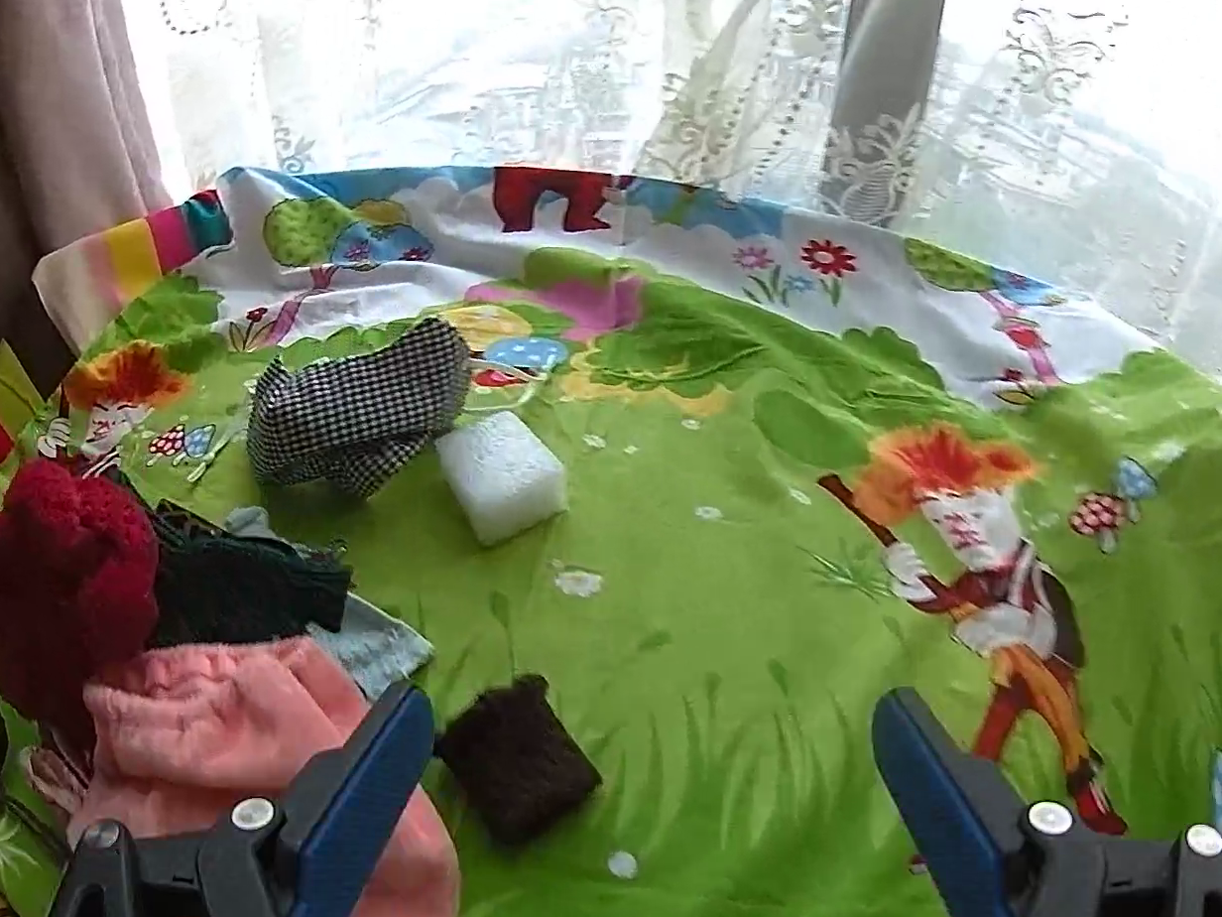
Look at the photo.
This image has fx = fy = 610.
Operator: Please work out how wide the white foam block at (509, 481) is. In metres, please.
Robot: 0.050
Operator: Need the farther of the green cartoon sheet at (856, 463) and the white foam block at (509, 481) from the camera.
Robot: green cartoon sheet
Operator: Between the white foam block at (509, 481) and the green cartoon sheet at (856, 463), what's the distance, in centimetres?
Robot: 18.7
